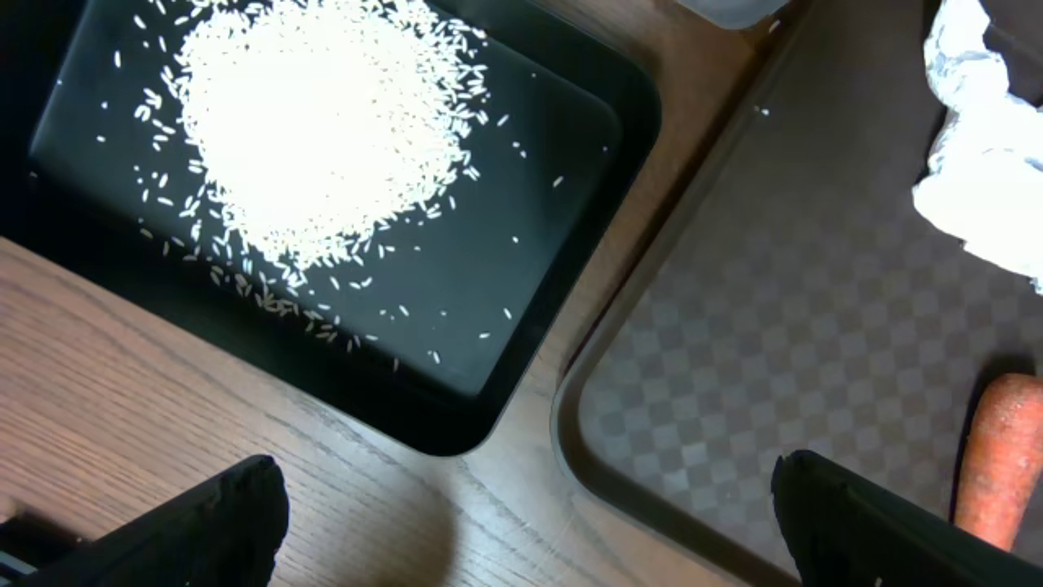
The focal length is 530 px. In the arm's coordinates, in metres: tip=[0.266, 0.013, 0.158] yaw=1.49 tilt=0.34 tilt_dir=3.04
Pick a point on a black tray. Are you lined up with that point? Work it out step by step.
Black tray: pixel (458, 274)
Spot straight below the gripper: (521, 324)
Offset right in the picture ≈ -0.031 m
Offset up in the picture ≈ 0.025 m
Picture right, in the arm's axes = (cos(yaw), sin(yaw)) = (cos(1.49), sin(1.49)) = (0.081, 0.997)
Picture up, in the arm's axes = (-sin(yaw), cos(yaw)) = (-0.997, 0.081)
Move = offset right × picture right + offset up × picture up = -0.031 × (0.081, 0.997) + 0.025 × (-0.997, 0.081) = (-0.027, -0.029) m
New position = tip + move = (0.266, 0.013) + (-0.027, -0.029) = (0.239, -0.016) m
Distance to move = √((-0.027)² + (-0.029)²) = 0.040 m
Lined up (within 0.02 m)? 0.040 ≥ 0.02, so no
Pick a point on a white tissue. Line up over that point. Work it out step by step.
White tissue: pixel (980, 194)
Spot straight below the gripper: (521, 324)
Offset right in the picture ≈ 0.211 m
Offset up in the picture ≈ 0.065 m
Picture right, in the arm's axes = (cos(yaw), sin(yaw)) = (cos(1.49), sin(1.49)) = (0.081, 0.997)
Picture up, in the arm's axes = (-sin(yaw), cos(yaw)) = (-0.997, 0.081)
Move = offset right × picture right + offset up × picture up = 0.211 × (0.081, 0.997) + 0.065 × (-0.997, 0.081) = (-0.048, 0.216) m
New position = tip + move = (0.266, 0.013) + (-0.048, 0.216) = (0.218, 0.229) m
Distance to move = √((-0.048)² + 0.216²) = 0.221 m
Lined up already (within 0.02 m)? 0.221 ≥ 0.02, so no
